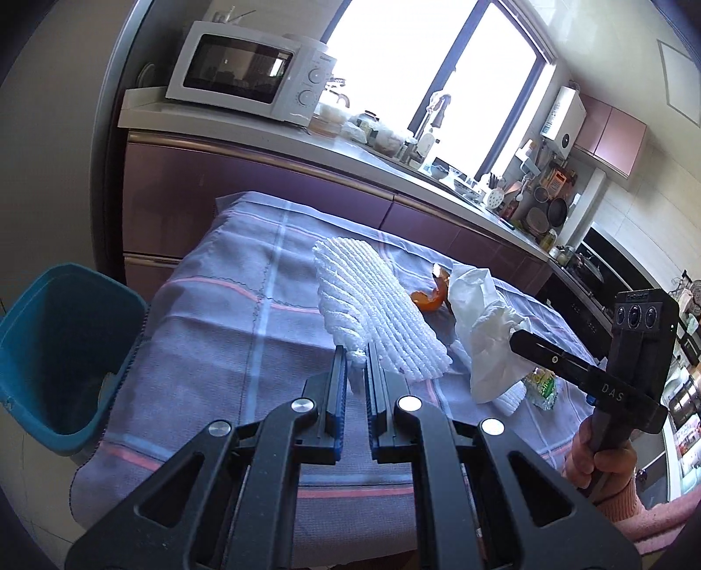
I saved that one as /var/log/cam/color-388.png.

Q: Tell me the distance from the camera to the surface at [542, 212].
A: I'd estimate 179.7 cm.
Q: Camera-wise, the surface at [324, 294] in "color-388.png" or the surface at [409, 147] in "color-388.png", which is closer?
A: That would be the surface at [324, 294] in "color-388.png".
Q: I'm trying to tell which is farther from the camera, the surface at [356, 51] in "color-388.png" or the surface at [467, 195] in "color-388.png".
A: The surface at [467, 195] in "color-388.png" is farther.
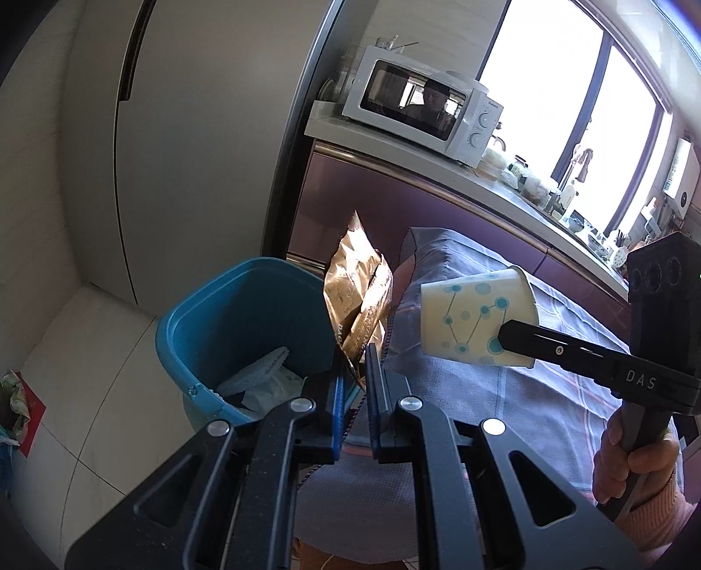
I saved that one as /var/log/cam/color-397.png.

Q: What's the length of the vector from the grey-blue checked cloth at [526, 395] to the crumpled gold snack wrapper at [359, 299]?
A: It's about 21.0 cm.
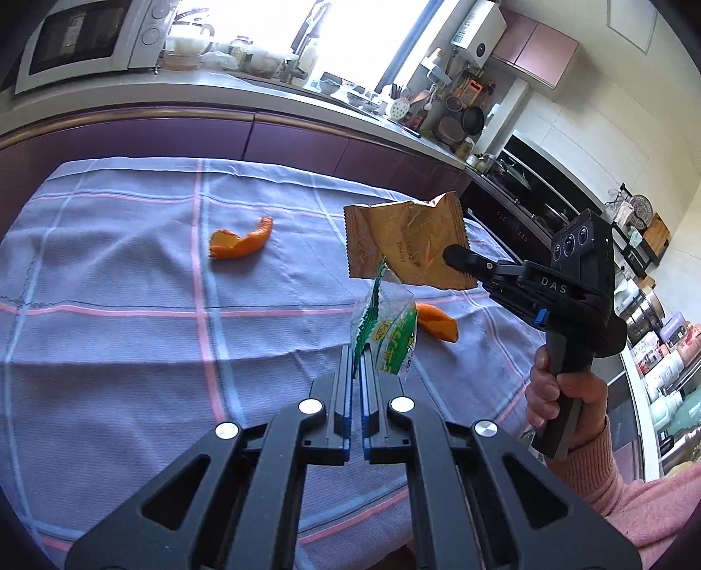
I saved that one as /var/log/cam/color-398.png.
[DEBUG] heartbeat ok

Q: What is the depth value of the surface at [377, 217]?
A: It's about 21.8 cm away.
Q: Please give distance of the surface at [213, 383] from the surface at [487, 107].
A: roughly 246.2 cm
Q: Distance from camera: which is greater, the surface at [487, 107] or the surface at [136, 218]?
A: I'd go with the surface at [487, 107].
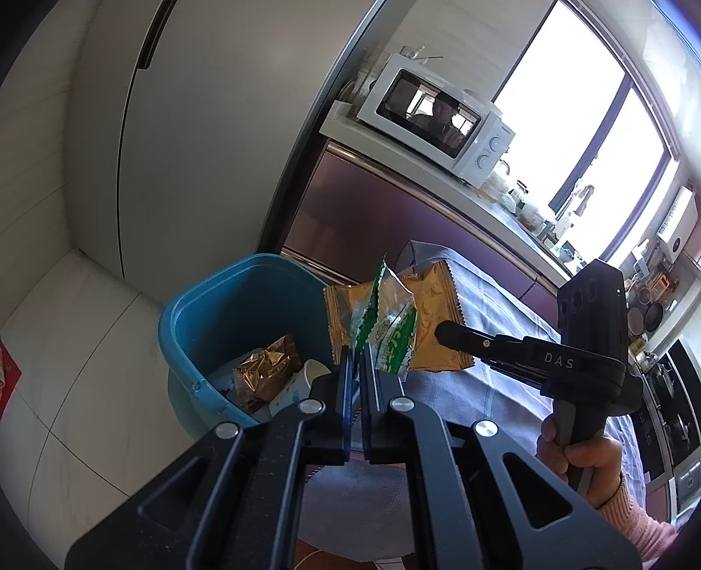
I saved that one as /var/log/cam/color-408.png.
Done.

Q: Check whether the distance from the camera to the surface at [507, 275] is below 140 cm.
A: yes
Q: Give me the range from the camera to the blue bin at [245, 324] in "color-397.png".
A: Somewhere near 34.1 cm.
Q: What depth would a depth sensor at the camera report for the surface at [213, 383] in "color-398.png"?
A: The depth is 13.8 cm.
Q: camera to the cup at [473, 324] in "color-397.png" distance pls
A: 15.7 cm, roughly.
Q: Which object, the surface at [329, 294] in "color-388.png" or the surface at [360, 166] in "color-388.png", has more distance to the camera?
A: It's the surface at [360, 166] in "color-388.png".
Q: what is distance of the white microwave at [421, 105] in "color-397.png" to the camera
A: 64.4 cm from the camera.
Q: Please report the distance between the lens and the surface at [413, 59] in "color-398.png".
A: Close to 128.0 cm.
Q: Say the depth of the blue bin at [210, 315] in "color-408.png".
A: 28.0 cm.
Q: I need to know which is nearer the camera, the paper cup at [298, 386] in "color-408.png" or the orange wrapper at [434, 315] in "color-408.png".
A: The orange wrapper, I think.
